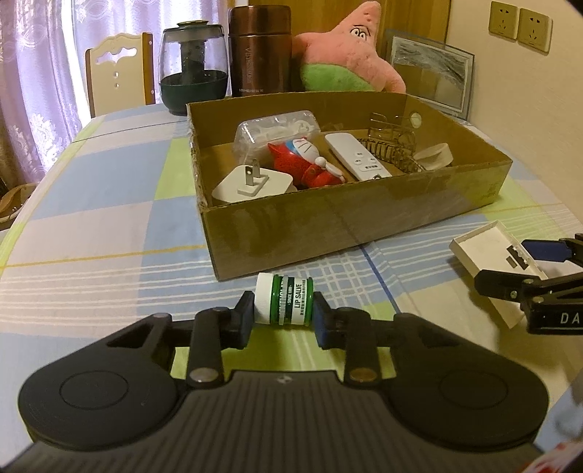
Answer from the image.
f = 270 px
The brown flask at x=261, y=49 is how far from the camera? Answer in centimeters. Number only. 36.6
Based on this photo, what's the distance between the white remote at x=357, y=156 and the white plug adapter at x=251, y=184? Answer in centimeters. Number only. 13.6
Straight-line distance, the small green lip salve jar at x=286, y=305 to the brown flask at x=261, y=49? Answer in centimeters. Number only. 40.0
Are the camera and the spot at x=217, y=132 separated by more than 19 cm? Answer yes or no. Yes.
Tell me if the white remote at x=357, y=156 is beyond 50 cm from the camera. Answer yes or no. No.
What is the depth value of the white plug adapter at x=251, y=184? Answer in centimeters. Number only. 21.0
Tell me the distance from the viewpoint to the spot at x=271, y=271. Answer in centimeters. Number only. 19.1
